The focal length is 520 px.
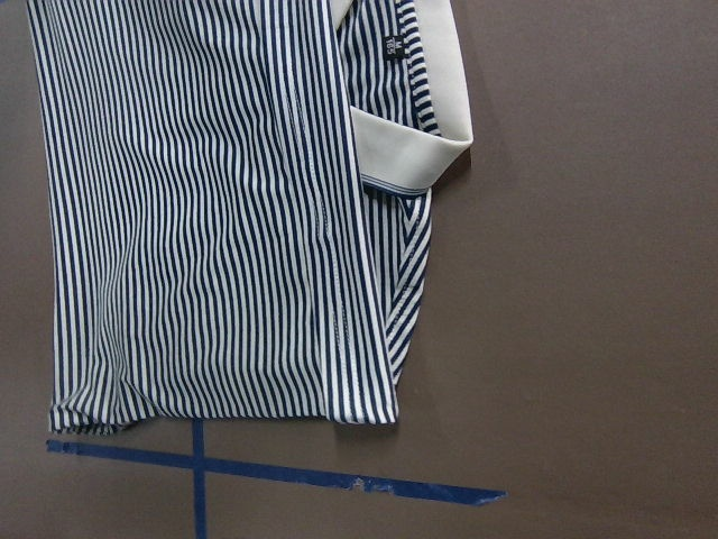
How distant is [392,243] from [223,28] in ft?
0.628

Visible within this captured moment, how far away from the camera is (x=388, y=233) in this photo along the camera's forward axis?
1.037 feet

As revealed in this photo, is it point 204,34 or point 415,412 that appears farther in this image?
point 204,34

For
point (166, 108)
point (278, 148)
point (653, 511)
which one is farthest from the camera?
point (166, 108)

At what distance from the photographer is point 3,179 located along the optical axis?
44.6 centimetres

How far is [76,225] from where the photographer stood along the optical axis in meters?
0.413

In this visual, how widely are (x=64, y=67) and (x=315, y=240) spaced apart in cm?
27.6

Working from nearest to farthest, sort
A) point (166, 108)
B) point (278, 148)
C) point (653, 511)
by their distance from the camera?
point (653, 511), point (278, 148), point (166, 108)

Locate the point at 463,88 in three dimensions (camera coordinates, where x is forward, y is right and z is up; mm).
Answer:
(298, 59, 103)

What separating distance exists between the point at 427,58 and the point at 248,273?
177 millimetres

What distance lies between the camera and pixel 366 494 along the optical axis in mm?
322

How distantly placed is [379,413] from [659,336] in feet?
0.510

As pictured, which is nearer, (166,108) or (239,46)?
(239,46)

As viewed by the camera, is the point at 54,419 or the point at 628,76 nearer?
the point at 628,76

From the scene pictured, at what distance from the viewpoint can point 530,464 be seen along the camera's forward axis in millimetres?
289

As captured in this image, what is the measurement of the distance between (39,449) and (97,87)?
297mm

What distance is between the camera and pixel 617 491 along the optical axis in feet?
0.896

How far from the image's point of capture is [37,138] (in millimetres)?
433

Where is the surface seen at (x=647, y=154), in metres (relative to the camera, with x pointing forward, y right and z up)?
(0.271, 0.150, 0.059)

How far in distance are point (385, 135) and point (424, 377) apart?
0.146 metres

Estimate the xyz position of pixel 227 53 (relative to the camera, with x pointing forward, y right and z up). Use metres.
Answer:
(0.353, -0.091, 0.146)

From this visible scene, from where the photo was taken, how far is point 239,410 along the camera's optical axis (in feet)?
1.151

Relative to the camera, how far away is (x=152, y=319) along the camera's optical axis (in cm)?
38.0
